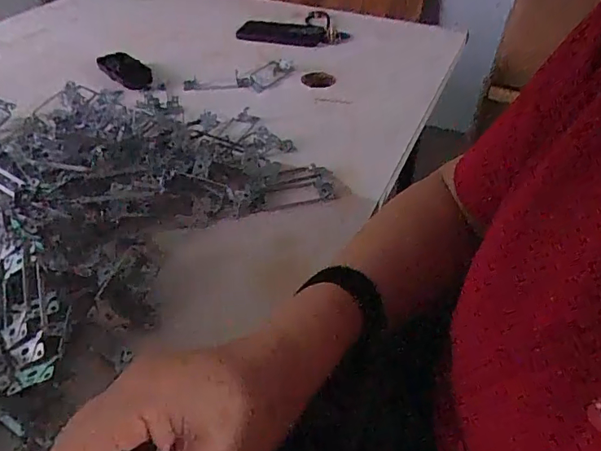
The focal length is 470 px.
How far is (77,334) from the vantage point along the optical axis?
0.383 meters

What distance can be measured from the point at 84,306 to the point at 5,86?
1.915 ft

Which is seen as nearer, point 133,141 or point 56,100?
point 133,141

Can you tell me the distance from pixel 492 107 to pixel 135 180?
27.32 inches

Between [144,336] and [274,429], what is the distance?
0.210 meters

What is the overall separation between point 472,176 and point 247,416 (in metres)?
0.256

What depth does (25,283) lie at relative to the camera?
38.2 centimetres

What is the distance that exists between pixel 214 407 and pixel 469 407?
8.88 inches

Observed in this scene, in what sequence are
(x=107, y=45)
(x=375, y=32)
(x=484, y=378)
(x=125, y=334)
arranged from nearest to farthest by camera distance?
(x=484, y=378), (x=125, y=334), (x=375, y=32), (x=107, y=45)

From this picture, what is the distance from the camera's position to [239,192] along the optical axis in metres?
0.534

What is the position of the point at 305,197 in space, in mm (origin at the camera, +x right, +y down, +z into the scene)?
(6, -33, 548)

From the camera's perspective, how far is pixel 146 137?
579 millimetres

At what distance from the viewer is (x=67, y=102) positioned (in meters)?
0.675

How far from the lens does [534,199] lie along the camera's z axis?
36.9 centimetres

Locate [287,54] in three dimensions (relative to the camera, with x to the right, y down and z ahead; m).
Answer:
(-0.022, -0.302, 0.825)

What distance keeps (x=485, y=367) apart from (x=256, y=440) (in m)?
0.216

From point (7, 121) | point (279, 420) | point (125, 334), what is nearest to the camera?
point (279, 420)

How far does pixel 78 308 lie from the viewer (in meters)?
0.392

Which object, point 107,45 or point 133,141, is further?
point 107,45

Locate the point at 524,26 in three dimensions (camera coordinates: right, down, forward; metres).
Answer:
(0.414, -0.368, 0.860)

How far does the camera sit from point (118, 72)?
0.754 meters

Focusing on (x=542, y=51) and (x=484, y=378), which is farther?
(x=542, y=51)

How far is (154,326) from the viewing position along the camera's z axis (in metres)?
0.418
